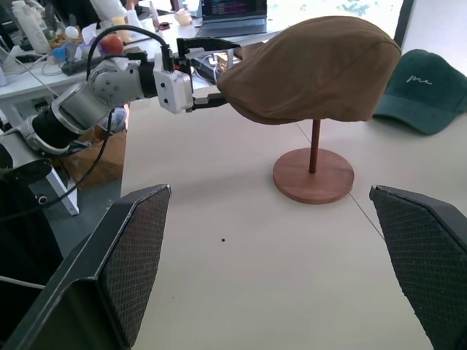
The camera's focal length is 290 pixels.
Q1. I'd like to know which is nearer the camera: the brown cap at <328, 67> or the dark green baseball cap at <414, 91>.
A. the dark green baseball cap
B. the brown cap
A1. B. the brown cap

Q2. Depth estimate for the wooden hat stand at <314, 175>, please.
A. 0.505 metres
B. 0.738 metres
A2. A. 0.505 metres

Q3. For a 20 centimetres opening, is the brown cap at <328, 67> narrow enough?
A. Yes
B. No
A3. A. Yes

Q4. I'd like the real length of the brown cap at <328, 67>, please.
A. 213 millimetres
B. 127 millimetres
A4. A. 213 millimetres

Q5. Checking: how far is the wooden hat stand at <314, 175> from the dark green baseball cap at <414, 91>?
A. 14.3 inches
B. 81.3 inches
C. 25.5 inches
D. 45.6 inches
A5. A. 14.3 inches

